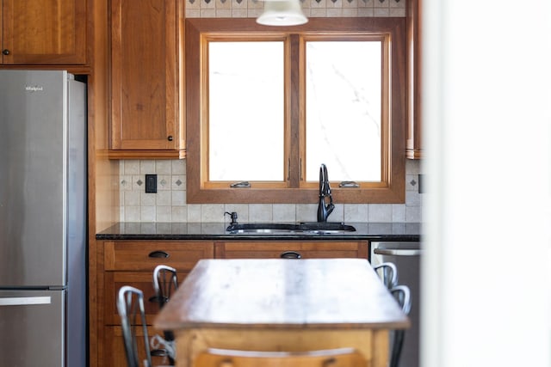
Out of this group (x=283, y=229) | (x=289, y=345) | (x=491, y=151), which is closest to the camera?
(x=491, y=151)

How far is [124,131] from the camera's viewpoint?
3.96 m

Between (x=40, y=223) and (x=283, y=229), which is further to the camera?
(x=283, y=229)

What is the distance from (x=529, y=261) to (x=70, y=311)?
132 inches

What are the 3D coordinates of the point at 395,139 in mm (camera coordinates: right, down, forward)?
(711, -260, 4219)

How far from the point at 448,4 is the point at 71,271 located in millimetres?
3332

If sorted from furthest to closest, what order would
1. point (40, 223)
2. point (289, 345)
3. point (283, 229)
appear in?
point (283, 229)
point (40, 223)
point (289, 345)

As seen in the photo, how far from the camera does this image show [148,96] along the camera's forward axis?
3959 millimetres

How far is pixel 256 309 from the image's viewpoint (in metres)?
1.99

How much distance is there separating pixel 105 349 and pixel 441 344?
3.53 m

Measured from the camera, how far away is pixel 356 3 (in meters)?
4.17

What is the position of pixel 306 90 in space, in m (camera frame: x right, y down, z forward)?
(0.19, -0.56, 4.30)

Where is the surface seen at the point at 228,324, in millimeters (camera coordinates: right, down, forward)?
(-120, 362, 1828)

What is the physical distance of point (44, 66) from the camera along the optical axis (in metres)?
3.67

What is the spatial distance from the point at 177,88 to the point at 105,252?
998 millimetres

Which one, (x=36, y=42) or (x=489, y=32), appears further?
(x=36, y=42)

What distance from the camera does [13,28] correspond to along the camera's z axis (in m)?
3.64

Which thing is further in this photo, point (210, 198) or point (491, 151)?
point (210, 198)

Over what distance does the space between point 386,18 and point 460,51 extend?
3891 millimetres

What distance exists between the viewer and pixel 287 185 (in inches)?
169

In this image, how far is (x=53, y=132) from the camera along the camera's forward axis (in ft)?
11.3

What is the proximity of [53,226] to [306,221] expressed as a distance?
1495 millimetres

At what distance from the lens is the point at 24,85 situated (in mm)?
3418
